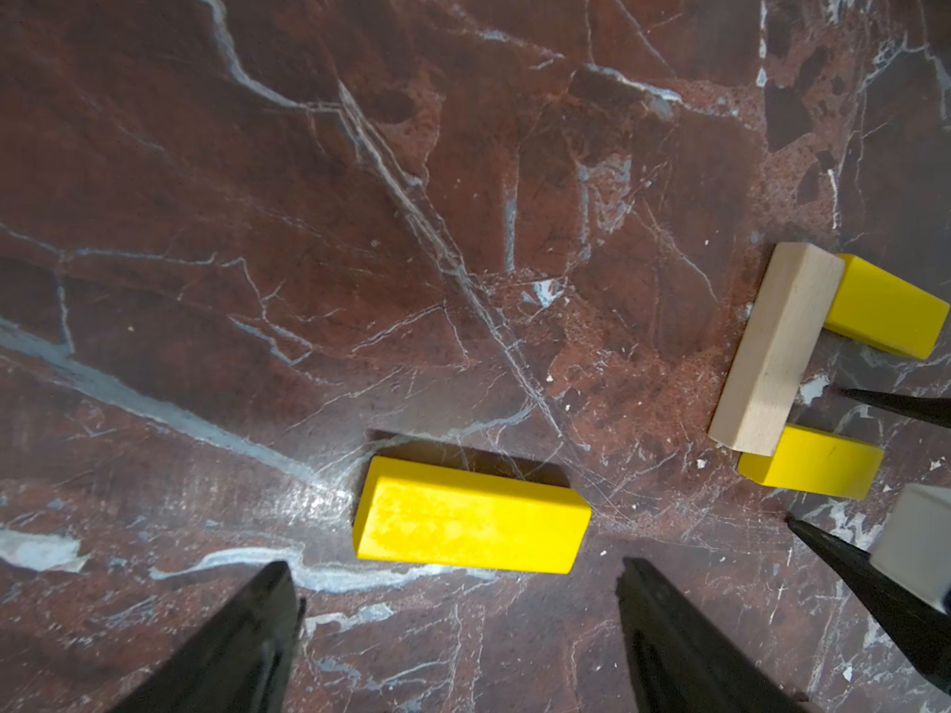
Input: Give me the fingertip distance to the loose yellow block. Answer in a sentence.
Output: The gap from the gripper tips to the loose yellow block is around 5.1 centimetres.
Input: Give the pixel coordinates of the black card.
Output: I can't spot any black card.
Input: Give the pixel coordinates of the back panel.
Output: This photo doesn't show any back panel.
